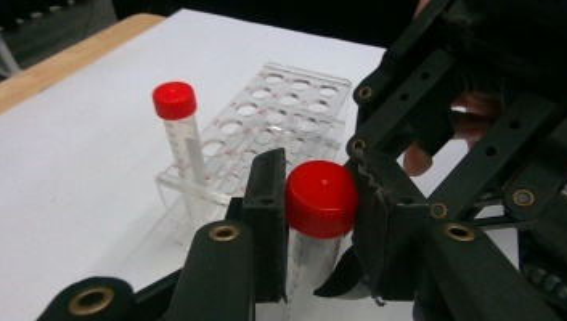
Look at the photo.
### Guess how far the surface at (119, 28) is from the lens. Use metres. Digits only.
0.576

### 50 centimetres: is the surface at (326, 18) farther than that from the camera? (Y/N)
Y

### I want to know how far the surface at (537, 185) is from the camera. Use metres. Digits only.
0.095

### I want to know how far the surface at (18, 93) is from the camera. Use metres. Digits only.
0.432

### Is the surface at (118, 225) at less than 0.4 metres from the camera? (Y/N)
Y

